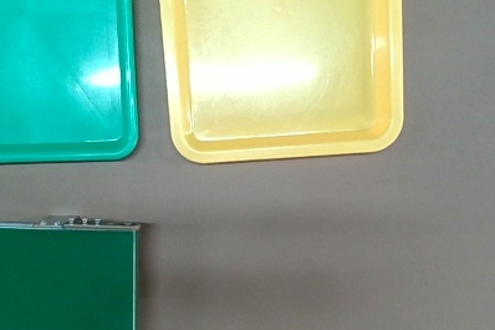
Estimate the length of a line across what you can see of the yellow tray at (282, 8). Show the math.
True size ≈ 26.4 cm
Edges: (162, 32), (400, 29)
Size in the image = sqrt((400 - 162)^2 + (32 - 29)^2) = 238 px
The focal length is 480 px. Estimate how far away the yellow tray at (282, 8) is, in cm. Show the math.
Depth = focal length * true size / size in the image = 480 * 26.4 / 238 = 53.2 cm
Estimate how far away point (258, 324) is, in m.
0.605
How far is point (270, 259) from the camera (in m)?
0.593
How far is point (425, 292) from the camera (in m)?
0.599
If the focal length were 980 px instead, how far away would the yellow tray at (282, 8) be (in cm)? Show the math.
Depth = focal length * true size / size in the image = 980 * 26.4 / 238 = 108.7 cm
